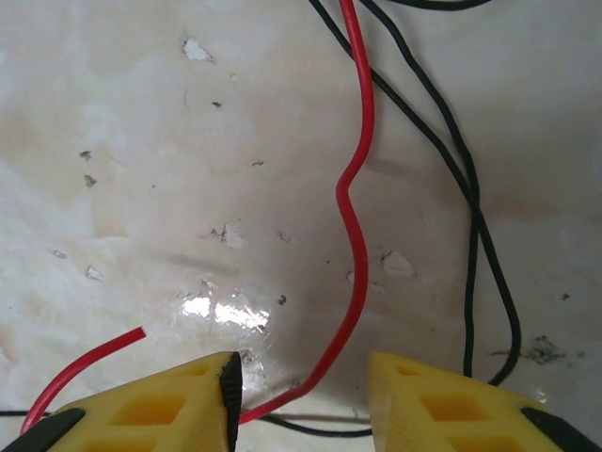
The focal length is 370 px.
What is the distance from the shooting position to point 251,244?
0.352 feet

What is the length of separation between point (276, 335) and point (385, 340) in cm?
3.1

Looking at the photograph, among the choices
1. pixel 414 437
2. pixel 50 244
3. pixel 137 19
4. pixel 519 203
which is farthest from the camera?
pixel 50 244

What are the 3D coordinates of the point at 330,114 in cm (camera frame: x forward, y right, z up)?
(9.6, 0.8, 3.0)

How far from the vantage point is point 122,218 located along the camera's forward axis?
0.392 feet

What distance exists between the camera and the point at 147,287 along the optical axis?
0.394ft

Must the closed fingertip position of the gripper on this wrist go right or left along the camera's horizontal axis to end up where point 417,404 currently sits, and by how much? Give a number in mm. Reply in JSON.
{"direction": "right", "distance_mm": 20}

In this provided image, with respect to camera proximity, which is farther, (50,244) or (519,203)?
(50,244)

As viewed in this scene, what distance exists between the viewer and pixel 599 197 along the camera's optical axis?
81mm

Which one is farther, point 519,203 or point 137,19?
point 137,19

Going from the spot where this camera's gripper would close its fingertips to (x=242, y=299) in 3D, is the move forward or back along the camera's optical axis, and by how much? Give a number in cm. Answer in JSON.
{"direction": "forward", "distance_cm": 1.7}

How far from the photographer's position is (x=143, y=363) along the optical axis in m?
0.125

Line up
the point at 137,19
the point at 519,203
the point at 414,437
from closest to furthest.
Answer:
the point at 414,437
the point at 519,203
the point at 137,19

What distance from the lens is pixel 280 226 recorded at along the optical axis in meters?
0.104

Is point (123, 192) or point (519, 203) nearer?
point (519, 203)

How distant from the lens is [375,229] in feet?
0.317

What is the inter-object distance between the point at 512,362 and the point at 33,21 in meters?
0.174

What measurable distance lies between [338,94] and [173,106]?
49 mm

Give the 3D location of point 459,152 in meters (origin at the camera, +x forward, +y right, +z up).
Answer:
(0.088, 0.038, 0.019)

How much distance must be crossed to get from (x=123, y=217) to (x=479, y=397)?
4.32 inches

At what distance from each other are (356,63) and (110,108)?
0.255 feet

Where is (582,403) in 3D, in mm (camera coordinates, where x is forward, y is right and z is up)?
(88, 67, -41)

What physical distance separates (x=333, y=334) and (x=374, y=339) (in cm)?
1.1

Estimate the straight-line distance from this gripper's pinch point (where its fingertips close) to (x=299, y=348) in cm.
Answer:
1.4

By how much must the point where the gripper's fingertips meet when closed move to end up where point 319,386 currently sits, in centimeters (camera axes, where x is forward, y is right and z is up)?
(1.4, 0.5, -1.0)

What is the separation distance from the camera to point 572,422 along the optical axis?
89 mm

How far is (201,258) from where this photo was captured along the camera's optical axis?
11.3 cm
